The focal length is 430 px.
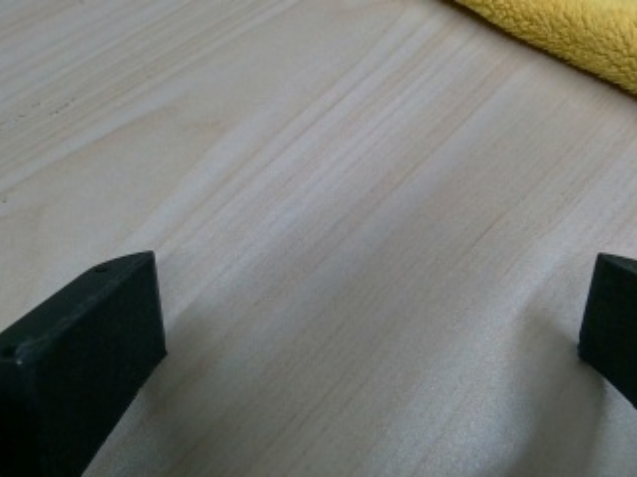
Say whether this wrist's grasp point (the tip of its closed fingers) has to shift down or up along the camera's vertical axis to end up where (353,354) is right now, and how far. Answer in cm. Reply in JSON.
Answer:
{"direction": "down", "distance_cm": 1.9}

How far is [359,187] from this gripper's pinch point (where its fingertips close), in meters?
0.022

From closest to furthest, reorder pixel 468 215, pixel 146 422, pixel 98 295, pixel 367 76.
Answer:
pixel 98 295 < pixel 146 422 < pixel 468 215 < pixel 367 76

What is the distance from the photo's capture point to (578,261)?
10.6cm

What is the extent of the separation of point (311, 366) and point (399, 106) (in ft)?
0.265

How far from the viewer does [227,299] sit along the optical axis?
0.104m

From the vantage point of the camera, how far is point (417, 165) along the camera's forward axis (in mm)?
120

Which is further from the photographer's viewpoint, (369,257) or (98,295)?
(369,257)

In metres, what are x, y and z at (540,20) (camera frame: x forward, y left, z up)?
(0.133, -0.070, 0.069)

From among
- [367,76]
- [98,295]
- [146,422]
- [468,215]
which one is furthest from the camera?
[367,76]

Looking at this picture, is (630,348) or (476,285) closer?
(630,348)

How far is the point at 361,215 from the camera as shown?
0.373 ft

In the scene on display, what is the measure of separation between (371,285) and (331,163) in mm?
37

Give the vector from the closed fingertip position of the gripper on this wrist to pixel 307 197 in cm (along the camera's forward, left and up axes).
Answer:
(0.3, 1.6, 1.8)

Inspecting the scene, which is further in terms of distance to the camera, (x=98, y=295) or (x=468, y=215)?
(x=468, y=215)

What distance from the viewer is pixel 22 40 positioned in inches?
5.77

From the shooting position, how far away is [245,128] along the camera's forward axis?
0.128 metres

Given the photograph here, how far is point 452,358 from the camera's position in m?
0.096

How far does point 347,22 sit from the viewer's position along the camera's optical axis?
0.484ft

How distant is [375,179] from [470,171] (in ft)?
0.088

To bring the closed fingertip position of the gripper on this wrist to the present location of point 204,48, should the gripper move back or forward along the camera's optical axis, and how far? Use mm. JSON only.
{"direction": "forward", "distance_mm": 30}

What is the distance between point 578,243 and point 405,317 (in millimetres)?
50

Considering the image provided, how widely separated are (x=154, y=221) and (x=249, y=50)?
0.067 m

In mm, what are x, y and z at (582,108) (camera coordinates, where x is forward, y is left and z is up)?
(128, -80, 40)

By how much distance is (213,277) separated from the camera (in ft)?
0.350

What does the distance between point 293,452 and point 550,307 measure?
2.66 inches

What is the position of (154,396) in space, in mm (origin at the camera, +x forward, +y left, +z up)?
(95, 36, -34)
